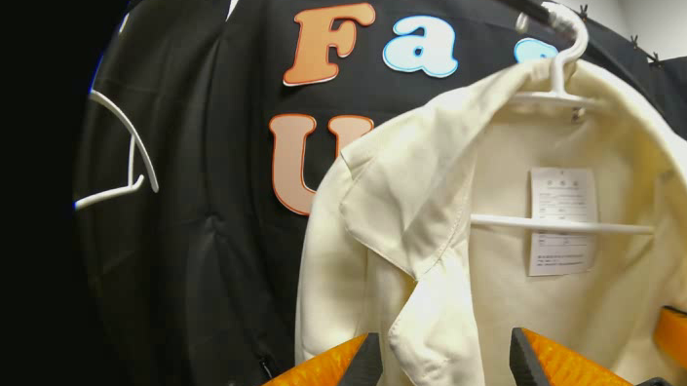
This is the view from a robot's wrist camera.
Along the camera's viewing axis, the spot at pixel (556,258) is 17 centimeters out.
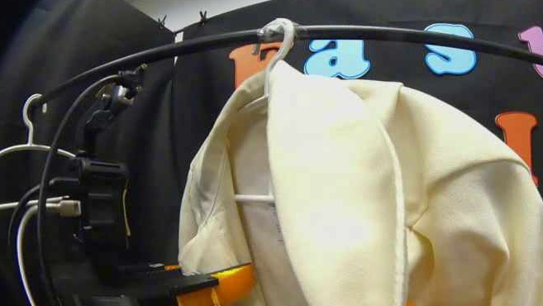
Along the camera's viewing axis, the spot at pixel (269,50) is 107 centimeters out.
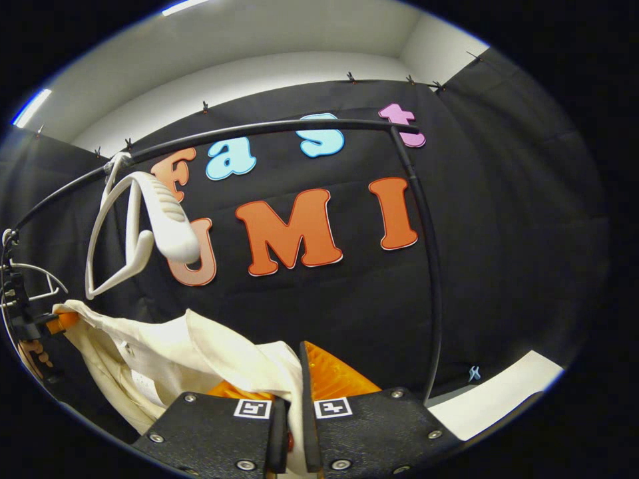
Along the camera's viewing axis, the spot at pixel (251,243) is 82 centimeters out.
